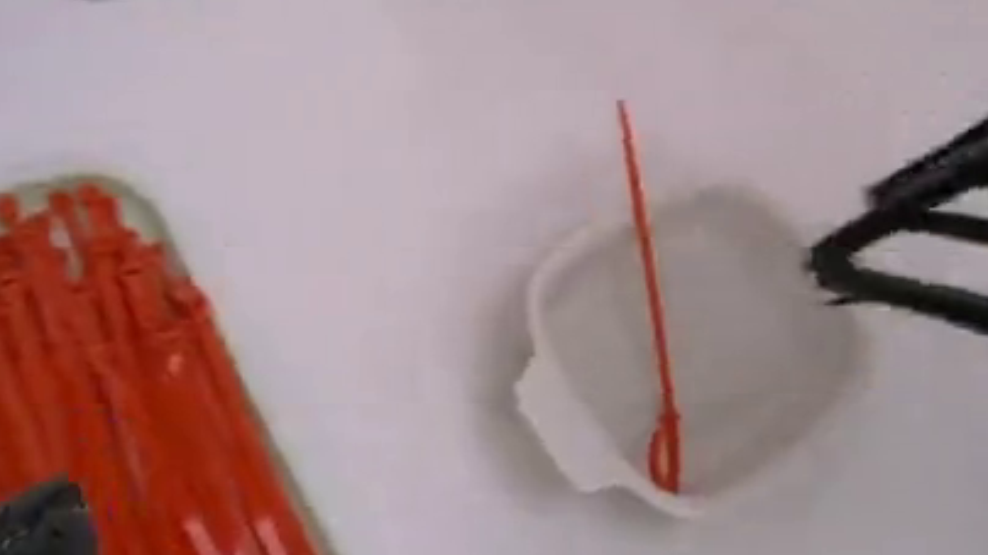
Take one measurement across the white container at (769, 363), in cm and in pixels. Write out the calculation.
Physical span ≈ 14.2 cm
Edge pixels: (614, 222), (750, 485)
Apparent span = sqrt((750 - 614)^2 + (485 - 222)^2) = 296 px
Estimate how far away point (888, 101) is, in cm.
71.6
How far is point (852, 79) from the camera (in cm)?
71.2
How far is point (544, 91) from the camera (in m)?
0.56
